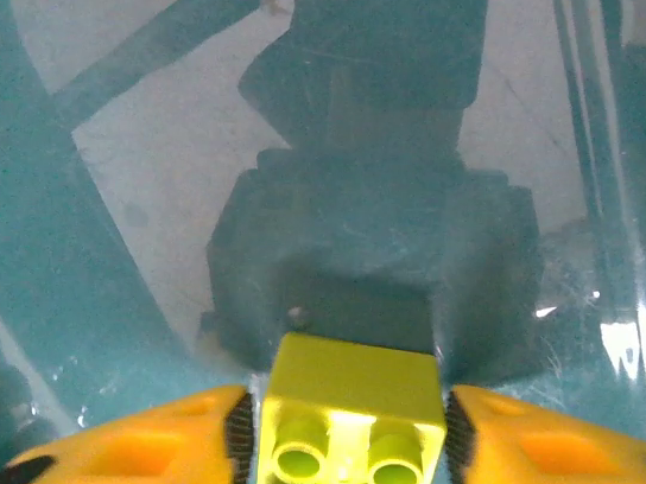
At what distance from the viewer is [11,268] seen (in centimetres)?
10.0

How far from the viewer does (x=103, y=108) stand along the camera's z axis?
8.5 cm

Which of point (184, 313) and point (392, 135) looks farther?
point (184, 313)

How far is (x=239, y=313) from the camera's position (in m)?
0.098

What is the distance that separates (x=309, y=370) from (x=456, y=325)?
31 mm

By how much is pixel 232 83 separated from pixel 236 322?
48 millimetres

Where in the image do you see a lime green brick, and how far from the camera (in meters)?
(350, 407), 0.080 meters

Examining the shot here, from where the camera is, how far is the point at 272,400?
0.081 meters

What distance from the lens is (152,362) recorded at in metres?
0.106

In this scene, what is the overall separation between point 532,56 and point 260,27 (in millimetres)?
44

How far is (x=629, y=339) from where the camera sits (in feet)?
0.288

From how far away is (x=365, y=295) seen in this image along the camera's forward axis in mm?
92

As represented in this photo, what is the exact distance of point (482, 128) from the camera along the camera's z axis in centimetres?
7.6

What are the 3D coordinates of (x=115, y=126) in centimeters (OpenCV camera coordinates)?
(-3.8, -2.1, 8.6)

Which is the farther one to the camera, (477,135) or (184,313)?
(184,313)

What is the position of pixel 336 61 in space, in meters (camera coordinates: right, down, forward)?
(0.002, -0.030, 0.076)

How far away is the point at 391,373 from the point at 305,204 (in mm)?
36
